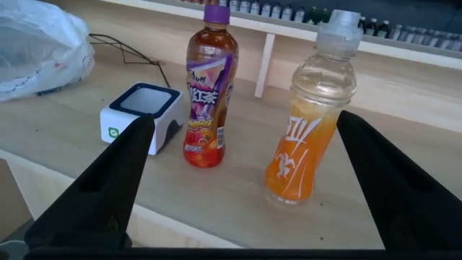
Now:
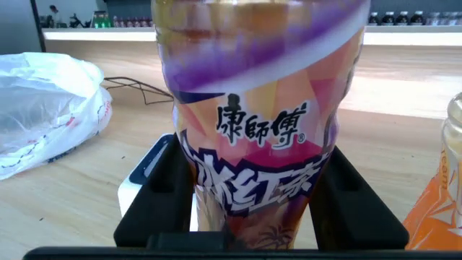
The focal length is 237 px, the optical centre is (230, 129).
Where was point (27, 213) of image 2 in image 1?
[24, 126]
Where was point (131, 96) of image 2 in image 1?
[112, 54]
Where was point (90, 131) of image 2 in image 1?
[75, 75]
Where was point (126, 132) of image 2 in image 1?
[106, 82]
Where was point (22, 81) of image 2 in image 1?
[13, 23]
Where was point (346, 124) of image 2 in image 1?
[284, 99]
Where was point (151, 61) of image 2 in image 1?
[131, 24]
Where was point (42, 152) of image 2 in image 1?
[34, 85]
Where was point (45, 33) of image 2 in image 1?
out of view
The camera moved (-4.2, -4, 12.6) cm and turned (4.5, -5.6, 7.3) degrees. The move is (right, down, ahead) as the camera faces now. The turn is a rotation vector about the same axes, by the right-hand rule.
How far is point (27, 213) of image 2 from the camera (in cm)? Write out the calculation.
In image 1: (24, 126)
Lens distortion: small
Without the rotation = (24, 126) rotated by (-4.5, 5.6, -7.3) degrees = (63, 167)
Disparity in y = 167 - 213 = -46 px
Pixels from centre = 167 - 129 = 38 px
Depth = (focal length * move down - pixels from centre * move ahead) / disparity = (237 * (-4) - 38 * 12.6) / (-46) = (-948 - 478.8) / (-46) = -1426.8 / (-46) = 31.0 cm
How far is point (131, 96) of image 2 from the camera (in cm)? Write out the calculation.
In image 1: (112, 54)
Lens distortion: small
Without the rotation = (112, 54) rotated by (-4.5, 5.6, -7.3) degrees = (135, 90)
Disparity in y = 90 - 96 = -6 px, too small to triangulate
Depth ≈ 68.4 cm
